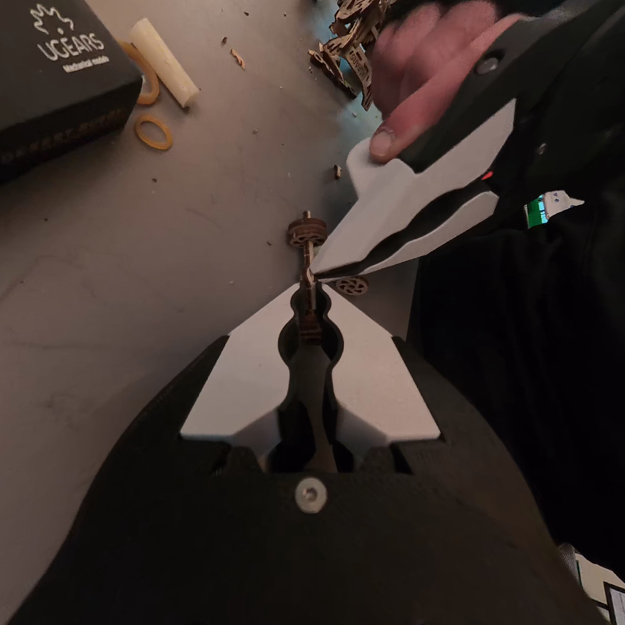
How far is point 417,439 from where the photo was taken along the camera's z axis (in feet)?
0.206

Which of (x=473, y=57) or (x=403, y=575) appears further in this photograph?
(x=473, y=57)

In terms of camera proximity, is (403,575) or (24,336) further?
(24,336)

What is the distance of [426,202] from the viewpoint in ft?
0.384

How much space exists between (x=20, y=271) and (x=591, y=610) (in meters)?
0.140

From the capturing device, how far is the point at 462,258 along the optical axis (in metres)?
0.322

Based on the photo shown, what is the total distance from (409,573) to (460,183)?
133 millimetres

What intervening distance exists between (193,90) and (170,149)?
0.027 m

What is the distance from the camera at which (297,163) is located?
0.550ft

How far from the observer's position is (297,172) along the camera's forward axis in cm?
16.6

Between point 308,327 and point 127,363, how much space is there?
3.05 inches

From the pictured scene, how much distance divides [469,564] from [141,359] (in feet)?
0.330

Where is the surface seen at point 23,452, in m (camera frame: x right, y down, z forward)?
(-0.076, 0.037, 0.069)

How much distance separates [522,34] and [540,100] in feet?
0.083

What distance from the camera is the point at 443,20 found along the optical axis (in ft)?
0.384

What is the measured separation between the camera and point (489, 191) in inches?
5.03

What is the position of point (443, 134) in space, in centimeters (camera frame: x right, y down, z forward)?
(4.8, -6.5, 9.6)

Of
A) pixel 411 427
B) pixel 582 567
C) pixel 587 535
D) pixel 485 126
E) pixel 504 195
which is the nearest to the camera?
pixel 411 427

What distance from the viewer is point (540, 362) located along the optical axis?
0.234 m

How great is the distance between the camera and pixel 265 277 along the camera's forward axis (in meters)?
0.137

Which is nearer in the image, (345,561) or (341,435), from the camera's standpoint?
(345,561)

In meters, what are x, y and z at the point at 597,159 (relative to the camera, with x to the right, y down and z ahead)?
(0.266, -0.143, 0.245)

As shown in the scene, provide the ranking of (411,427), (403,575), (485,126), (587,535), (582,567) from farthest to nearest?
(582,567) > (587,535) > (485,126) > (411,427) > (403,575)
